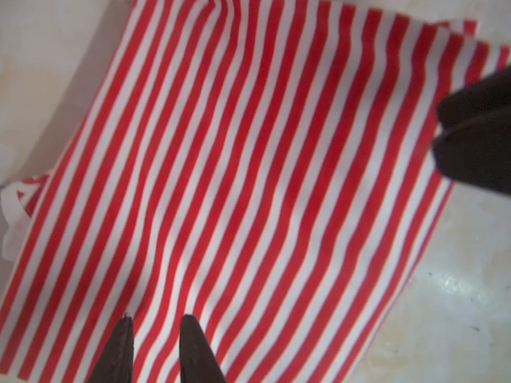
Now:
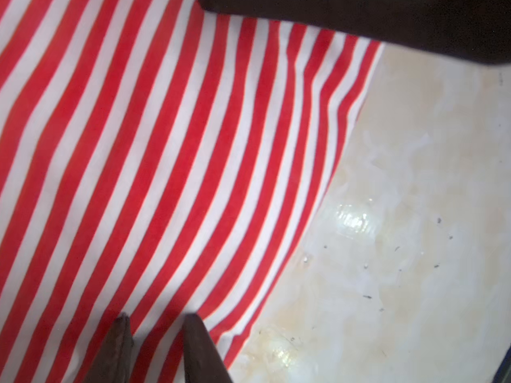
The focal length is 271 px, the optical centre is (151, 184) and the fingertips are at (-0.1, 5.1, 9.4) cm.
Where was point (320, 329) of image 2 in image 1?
[424, 348]
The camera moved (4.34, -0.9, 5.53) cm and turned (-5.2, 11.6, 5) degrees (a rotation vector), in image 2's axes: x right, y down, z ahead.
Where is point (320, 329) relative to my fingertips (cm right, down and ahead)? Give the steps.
In image 1: (424, 348)
Lens distortion: small
Without the rotation = (424, 348) rotated by (5.2, -11.6, -5) degrees = (332, 277)
Shift in y = 277 − 329 = -52 px
Pixels from centre = 277 − 184 = 93 px
Depth = (focal length × move down − pixels from centre × move ahead) ÷ shift = (271 × (-0.9) − 93 × 5.53) ÷ (-52) = (-243.9 − 514.29) ÷ (-52) = -758.19 ÷ (-52) = 14.6 cm
Right of the camera ≈ 9.1 cm
Down from the camera ≈ 7.3 cm
Offset = (right, down, depth) − fingertips = (9.1, 7.3, 14.6) − (-0.1, 5.1, 9.4) = (9.2, 2.2, 5.2) cm
Between the fingers? no
